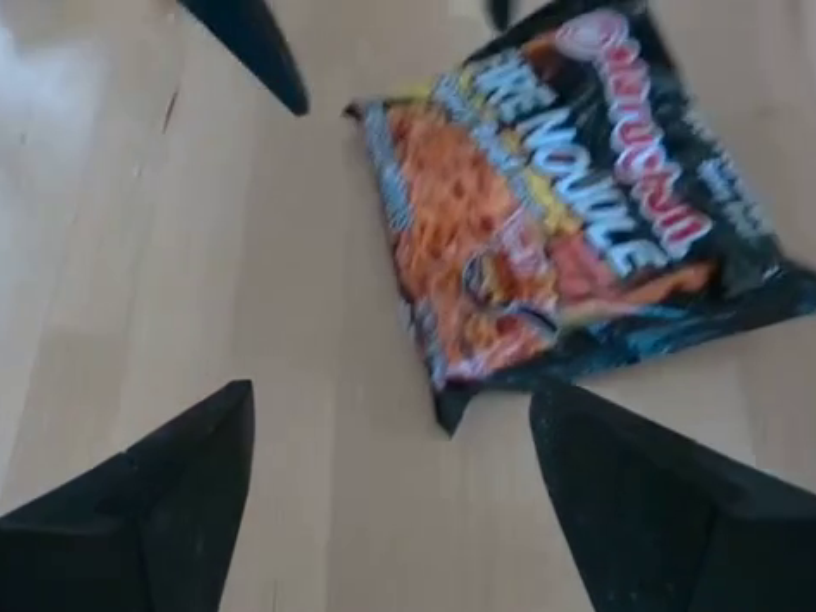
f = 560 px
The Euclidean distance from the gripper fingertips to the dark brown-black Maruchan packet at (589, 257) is 0.102 m.
